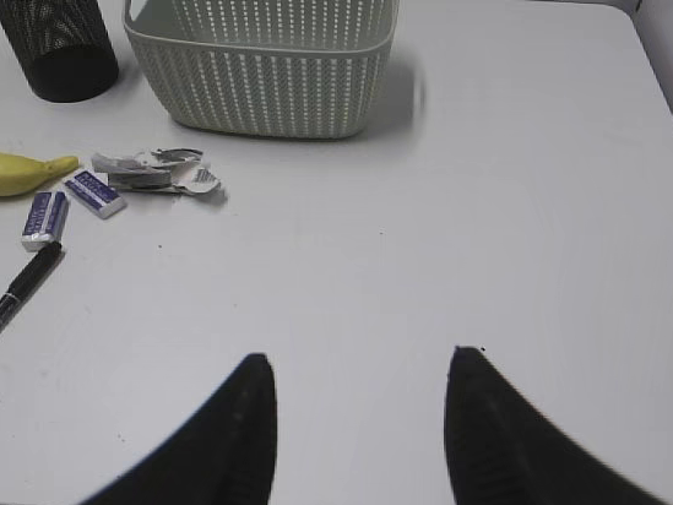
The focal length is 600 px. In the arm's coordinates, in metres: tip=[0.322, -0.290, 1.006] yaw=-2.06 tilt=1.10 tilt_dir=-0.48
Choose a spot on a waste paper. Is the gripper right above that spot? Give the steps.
Waste paper: pixel (161, 172)
Spot straight below the gripper: below the image
Error right in the image ≈ -0.149 m
Error up in the image ≈ 0.286 m
Image right, in the arm's axes = (cos(yaw), sin(yaw)) = (cos(-2.06), sin(-2.06)) = (-0.470, -0.883)
Image up, in the arm's axes = (-sin(yaw), cos(yaw)) = (0.883, -0.470)
Move = error right × image right + error up × image up = -0.149 × (-0.470, -0.883) + 0.286 × (0.883, -0.470) = (0.323, -0.003) m
Goal = tip + move = (0.322, -0.290) + (0.323, -0.003) = (0.645, -0.293) m
Distance to move = √(0.323² + (-0.003)²) = 0.323 m
Lined up (within 0.02 m)? 0.323 ≥ 0.02, so no
